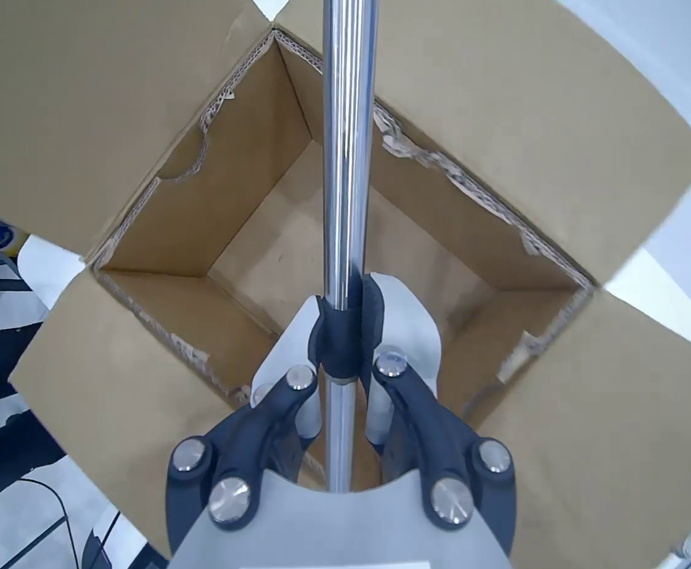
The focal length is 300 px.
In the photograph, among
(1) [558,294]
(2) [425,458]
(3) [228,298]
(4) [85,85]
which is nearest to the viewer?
(2) [425,458]

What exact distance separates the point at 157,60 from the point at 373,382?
0.233m

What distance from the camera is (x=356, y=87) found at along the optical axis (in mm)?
80

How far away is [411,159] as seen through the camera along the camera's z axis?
0.725 feet

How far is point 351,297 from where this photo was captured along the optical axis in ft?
0.358

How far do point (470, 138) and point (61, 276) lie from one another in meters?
0.531

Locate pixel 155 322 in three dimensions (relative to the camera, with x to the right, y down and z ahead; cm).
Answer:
(-15.1, 3.1, 23.9)

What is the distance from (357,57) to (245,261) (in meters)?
0.322

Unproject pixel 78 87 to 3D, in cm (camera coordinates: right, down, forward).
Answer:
(-16.1, -11.8, 16.7)

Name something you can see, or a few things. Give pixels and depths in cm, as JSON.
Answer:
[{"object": "polished metal rod", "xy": [345, 112], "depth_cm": 8.1}]

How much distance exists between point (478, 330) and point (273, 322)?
0.772 feet

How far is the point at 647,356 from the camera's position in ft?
0.586

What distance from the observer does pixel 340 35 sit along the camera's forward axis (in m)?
0.075

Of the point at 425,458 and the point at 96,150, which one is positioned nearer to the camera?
the point at 425,458

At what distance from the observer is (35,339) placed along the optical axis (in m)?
0.228

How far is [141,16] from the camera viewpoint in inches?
6.45

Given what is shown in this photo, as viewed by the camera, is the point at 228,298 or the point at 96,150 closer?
the point at 96,150

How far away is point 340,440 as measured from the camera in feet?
0.459
